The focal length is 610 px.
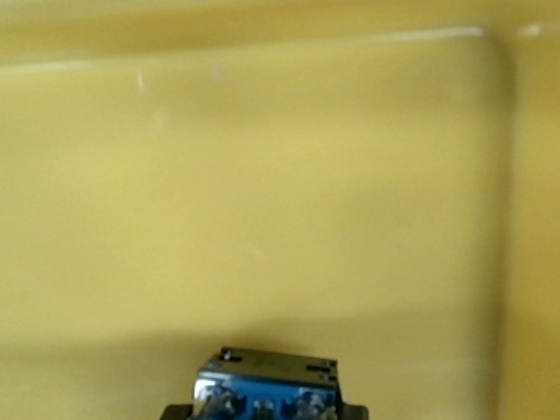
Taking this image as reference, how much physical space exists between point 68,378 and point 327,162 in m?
0.10

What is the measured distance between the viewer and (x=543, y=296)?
0.533 feet

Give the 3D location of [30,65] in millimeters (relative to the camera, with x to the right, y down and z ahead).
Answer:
(-58, -34, 145)

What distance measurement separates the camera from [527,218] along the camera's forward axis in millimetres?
161

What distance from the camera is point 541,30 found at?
0.14 metres

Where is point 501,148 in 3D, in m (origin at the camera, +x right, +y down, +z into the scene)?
(0.059, -0.017, 0.160)

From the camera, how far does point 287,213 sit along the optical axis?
162 millimetres

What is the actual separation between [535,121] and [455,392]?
88 mm

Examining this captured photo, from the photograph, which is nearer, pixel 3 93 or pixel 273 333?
pixel 3 93

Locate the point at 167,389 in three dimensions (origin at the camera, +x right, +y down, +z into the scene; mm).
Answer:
(-33, 52, 178)

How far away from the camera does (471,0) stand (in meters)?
0.13

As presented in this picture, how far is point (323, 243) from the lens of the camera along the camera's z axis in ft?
0.54

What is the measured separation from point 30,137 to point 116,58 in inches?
1.15

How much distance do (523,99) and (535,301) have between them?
0.06 metres

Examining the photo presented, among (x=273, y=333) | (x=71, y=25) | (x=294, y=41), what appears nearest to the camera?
(x=71, y=25)

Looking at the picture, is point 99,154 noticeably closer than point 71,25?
No

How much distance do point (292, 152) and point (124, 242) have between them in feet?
0.16

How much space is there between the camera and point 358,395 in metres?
0.18

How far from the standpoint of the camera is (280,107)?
0.15 metres

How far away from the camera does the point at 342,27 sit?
5.59 inches

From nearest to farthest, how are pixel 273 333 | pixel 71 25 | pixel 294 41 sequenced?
pixel 71 25 < pixel 294 41 < pixel 273 333

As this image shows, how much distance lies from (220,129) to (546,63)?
0.264ft

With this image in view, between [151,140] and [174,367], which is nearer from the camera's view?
[151,140]
